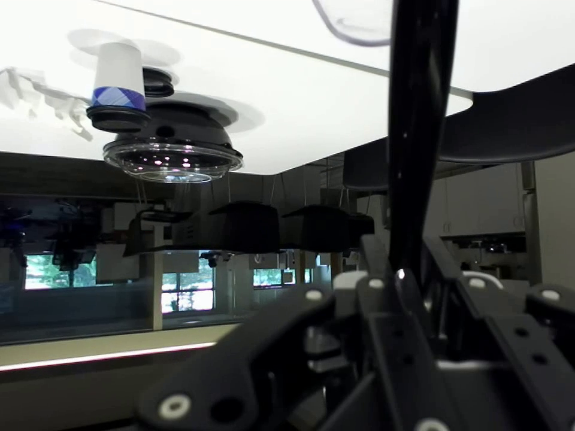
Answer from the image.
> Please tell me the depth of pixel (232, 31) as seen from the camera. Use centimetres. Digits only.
55
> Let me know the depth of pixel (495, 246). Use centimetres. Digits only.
425
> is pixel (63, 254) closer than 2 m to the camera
nope
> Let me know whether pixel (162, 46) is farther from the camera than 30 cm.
yep
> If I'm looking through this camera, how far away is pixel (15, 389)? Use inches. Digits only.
141
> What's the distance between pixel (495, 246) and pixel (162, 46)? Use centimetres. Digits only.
432
